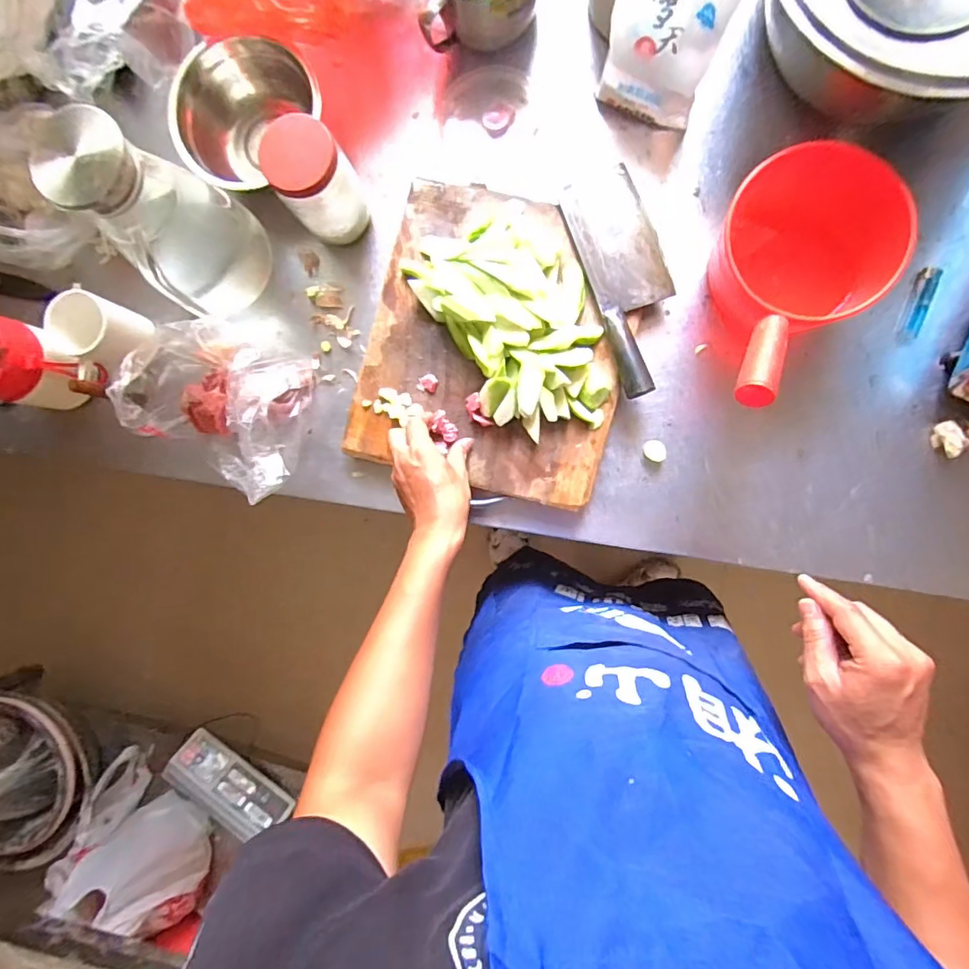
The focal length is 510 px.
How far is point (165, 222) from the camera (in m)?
0.49
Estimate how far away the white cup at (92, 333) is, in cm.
63.2
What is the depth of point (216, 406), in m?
0.55
